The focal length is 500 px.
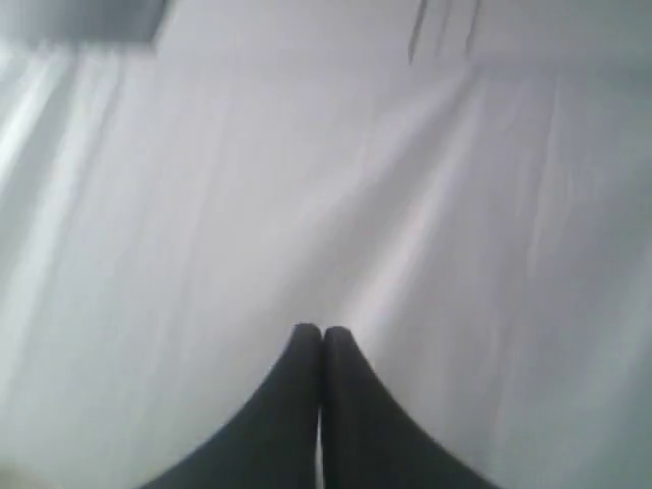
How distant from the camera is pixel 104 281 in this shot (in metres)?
0.739

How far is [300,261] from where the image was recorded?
0.628 meters

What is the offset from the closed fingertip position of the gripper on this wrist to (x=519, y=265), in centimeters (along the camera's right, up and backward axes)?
(19.7, -1.1, -38.9)

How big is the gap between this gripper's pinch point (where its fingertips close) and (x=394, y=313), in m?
0.427

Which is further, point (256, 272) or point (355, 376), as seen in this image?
point (256, 272)

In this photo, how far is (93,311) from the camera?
2.453ft

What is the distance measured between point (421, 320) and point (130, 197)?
0.457m

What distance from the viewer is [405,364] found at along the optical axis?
1.705ft

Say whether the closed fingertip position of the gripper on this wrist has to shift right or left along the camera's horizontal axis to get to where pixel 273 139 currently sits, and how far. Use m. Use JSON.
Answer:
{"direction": "left", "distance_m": 0.068}

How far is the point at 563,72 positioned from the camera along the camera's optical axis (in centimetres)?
54.9

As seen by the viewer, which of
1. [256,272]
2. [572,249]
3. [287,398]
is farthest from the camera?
[256,272]

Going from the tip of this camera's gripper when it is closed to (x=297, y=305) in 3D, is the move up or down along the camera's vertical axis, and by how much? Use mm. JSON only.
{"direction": "down", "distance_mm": 70}

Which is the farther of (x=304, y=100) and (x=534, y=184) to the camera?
(x=304, y=100)

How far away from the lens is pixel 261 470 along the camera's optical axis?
6.2 cm

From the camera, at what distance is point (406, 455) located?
67 millimetres

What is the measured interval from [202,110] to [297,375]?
673mm

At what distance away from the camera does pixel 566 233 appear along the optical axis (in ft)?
1.659

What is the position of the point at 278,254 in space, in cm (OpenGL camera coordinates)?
(-5.9, -4.0, -64.6)

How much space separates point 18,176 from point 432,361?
0.676m

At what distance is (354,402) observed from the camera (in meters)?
0.081

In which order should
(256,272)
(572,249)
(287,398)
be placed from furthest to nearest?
(256,272) → (572,249) → (287,398)

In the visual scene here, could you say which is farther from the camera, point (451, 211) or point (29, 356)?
point (29, 356)

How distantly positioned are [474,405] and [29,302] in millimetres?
671

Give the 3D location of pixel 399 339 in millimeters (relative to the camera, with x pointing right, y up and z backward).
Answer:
(79, -122, -528)

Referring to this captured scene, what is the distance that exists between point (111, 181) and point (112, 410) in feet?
1.086

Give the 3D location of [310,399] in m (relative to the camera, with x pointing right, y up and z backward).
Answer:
(-0.002, -0.030, -0.085)

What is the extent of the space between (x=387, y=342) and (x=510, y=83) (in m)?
0.321
